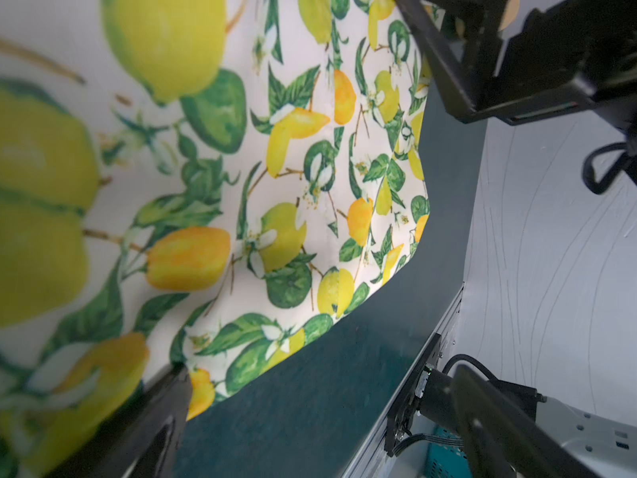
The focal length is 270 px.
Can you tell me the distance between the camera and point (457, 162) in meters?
0.35

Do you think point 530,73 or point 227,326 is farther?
point 530,73

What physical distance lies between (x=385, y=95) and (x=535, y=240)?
50.8cm

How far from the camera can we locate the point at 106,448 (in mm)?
64

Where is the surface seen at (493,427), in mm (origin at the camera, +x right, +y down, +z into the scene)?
(49, 49, 76)

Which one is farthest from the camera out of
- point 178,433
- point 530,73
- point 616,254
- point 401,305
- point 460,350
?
point 460,350

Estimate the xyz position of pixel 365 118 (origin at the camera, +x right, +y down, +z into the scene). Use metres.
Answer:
(0.024, -0.058, 0.137)

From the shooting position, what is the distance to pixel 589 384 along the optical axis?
50.4 centimetres

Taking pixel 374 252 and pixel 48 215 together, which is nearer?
pixel 48 215

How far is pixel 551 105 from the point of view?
0.456 feet

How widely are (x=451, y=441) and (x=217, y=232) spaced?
1.415ft

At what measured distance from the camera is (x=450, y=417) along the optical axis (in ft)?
1.19

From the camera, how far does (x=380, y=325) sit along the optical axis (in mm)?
243

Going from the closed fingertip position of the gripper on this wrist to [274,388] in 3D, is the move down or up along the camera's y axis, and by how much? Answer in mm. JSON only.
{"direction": "down", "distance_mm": 25}

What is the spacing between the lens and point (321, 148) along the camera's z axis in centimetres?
11.7

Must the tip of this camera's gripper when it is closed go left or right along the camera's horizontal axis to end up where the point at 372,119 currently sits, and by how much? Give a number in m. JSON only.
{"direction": "right", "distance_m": 0.029}

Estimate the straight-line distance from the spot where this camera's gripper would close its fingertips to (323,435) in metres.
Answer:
0.13

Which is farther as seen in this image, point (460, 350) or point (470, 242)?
point (460, 350)

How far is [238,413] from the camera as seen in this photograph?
0.414ft

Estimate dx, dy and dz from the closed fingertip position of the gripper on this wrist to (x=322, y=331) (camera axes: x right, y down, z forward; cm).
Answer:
(0.2, -0.6, 3.9)

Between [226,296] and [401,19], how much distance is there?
0.15 metres

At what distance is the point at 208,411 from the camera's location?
0.370ft

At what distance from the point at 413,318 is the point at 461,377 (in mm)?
237

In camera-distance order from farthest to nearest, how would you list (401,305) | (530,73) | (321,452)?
1. (401,305)
2. (321,452)
3. (530,73)

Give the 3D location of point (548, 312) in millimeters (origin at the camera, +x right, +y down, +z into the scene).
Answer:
(440, 131, 512)

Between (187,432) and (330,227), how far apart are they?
98 mm

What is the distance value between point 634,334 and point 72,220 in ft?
2.36
